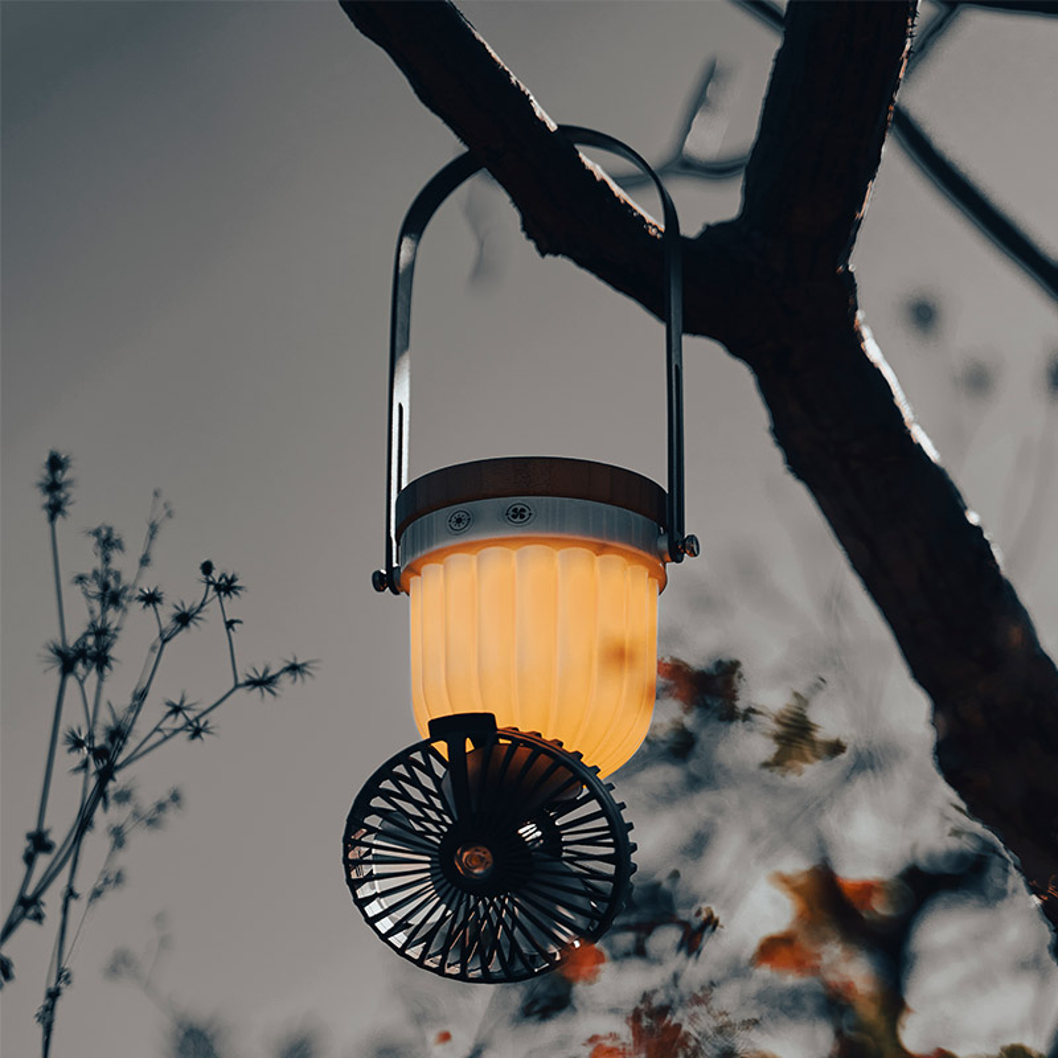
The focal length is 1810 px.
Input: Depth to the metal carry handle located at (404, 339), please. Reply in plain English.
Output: Relative to the camera, the metal carry handle located at (404, 339) sits at a depth of 86.8 centimeters.
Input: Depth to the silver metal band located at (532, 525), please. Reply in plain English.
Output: Relative to the camera, the silver metal band located at (532, 525) sits at a depth of 71.9 centimeters.
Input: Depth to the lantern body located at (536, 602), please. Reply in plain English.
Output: Relative to the camera, the lantern body located at (536, 602) sits at a depth of 72.0 centimeters.
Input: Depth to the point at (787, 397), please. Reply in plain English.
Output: Relative to the camera, the point at (787, 397) sits at a depth of 99.7 centimeters.
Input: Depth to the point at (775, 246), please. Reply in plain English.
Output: Relative to the camera, the point at (775, 246) sits at a depth of 96.7 centimeters.
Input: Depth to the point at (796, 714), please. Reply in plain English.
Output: Relative to the camera, the point at (796, 714) sits at a depth of 100.0 centimeters.
